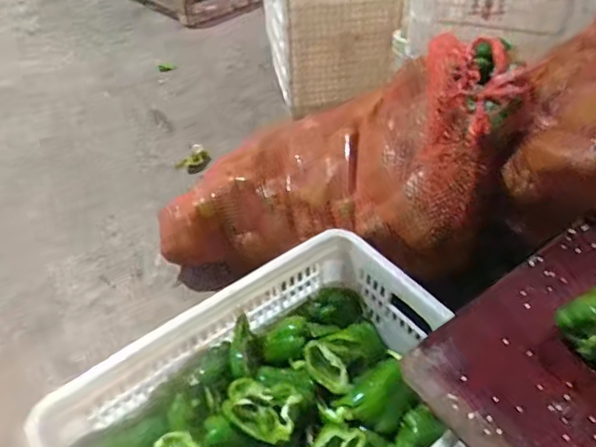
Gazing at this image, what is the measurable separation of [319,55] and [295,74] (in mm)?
81

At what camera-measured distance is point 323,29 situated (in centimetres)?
124.9

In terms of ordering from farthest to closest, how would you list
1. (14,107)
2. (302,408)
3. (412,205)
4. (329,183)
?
(14,107) → (329,183) → (412,205) → (302,408)

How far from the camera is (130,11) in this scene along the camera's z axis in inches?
75.90

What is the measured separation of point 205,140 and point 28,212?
533 mm

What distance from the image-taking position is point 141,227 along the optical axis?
1171 millimetres

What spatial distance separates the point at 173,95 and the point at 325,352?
107.7 centimetres

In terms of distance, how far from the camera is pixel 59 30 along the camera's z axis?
75.18 inches

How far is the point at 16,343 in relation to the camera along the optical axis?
101.8cm

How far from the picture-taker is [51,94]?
1669 millimetres

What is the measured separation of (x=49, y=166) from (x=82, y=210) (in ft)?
0.79

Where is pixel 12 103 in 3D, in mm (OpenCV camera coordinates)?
(-915, -386, 1652)

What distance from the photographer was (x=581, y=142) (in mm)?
655

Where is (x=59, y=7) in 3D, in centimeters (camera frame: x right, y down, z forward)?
(-92.1, -83.3, 198.9)

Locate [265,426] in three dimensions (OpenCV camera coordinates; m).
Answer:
(-0.042, 0.262, 0.650)

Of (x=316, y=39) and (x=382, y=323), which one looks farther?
(x=316, y=39)

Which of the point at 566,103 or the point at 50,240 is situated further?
the point at 50,240

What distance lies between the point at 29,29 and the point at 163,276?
4.549 feet

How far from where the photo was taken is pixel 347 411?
2.325 feet

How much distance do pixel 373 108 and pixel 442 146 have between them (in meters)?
0.21

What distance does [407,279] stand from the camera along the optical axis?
725mm

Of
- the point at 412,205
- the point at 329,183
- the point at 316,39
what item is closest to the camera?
the point at 412,205

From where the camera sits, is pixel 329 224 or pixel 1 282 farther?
pixel 1 282
